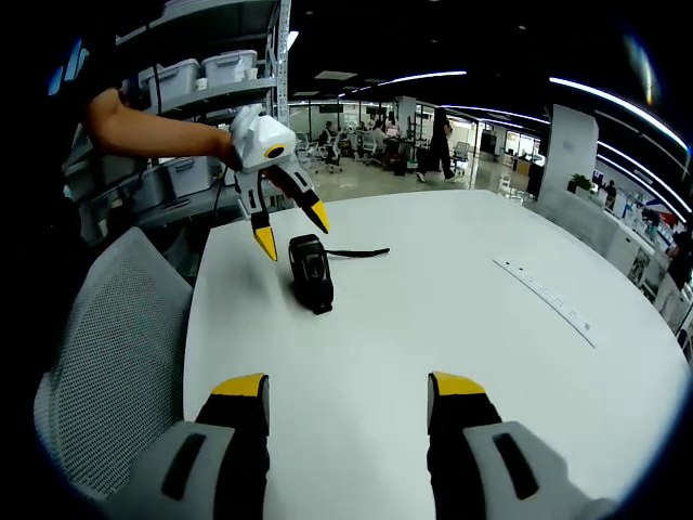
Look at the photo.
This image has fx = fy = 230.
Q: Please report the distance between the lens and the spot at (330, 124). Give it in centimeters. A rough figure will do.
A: About 519 centimetres
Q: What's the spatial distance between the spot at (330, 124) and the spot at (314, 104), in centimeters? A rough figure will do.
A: About 76 centimetres
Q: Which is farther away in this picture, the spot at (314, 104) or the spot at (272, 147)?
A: The spot at (314, 104)
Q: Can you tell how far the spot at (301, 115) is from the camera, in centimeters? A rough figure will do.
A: About 501 centimetres
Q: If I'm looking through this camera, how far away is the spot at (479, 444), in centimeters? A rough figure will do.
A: About 5 centimetres
